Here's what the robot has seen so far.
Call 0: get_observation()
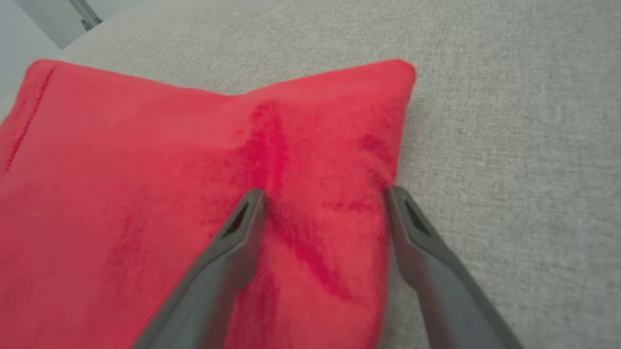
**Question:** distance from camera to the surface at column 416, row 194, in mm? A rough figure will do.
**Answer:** 110 millimetres

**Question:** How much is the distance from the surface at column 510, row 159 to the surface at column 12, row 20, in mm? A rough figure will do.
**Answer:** 993 millimetres

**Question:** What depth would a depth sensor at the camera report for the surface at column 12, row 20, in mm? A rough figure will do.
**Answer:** 660 millimetres

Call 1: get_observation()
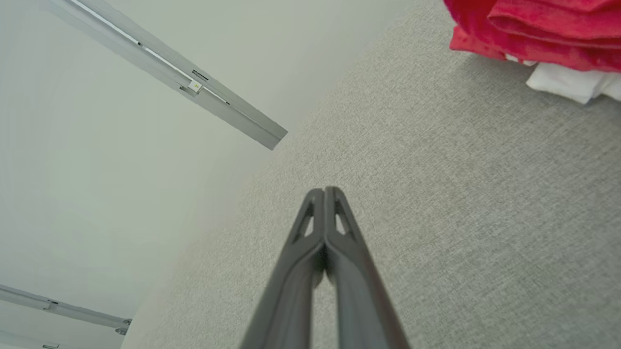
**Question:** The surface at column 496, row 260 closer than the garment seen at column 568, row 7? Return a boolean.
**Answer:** false

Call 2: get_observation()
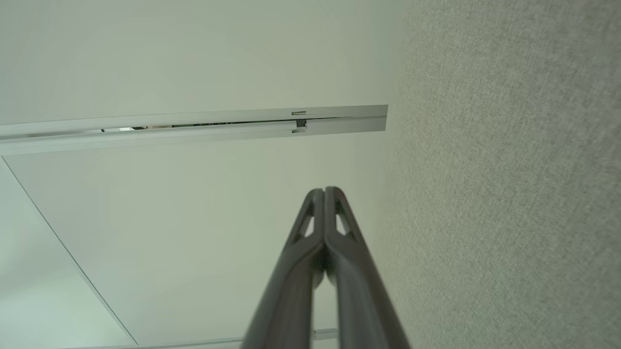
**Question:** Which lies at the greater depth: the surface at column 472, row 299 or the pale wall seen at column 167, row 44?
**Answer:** the pale wall seen at column 167, row 44

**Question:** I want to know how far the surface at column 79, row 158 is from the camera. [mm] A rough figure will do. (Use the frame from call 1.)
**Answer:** 753 millimetres

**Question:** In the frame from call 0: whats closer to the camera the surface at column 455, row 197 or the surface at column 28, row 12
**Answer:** the surface at column 455, row 197

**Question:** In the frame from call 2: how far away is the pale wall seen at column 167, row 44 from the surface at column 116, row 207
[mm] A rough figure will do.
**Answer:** 474 millimetres

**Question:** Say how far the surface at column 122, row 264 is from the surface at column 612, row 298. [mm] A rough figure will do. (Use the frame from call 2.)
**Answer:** 1121 millimetres

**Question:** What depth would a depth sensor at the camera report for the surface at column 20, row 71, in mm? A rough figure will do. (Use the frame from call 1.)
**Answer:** 611 millimetres

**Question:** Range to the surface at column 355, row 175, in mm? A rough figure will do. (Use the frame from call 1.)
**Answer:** 249 millimetres

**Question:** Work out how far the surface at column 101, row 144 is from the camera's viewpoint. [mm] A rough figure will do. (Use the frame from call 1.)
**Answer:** 738 millimetres

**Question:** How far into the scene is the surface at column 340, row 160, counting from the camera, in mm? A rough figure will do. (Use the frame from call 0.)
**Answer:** 101 millimetres

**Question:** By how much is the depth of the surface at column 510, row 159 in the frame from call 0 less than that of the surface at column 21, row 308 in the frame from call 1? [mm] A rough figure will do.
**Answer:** 910 millimetres

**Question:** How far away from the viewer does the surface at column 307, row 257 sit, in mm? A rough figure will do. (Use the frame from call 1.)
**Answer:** 75 millimetres

